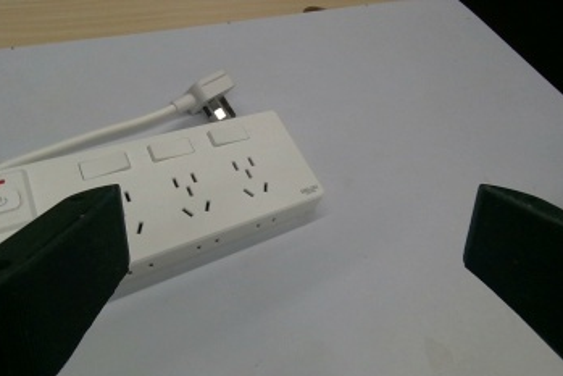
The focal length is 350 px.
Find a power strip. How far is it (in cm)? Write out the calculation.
Location: (216, 179)
Opposite edges: (129, 143), (158, 270)
Apparent size = √((158 - 129)² + (270 - 143)²) = 130 px
Real size ≈ 8.8 cm
Distance = focal length × real size / apparent size = 350 × 8.8 / 130 = 23.7 cm
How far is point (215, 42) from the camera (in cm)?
34.8
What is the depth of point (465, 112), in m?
0.390
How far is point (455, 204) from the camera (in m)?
0.315
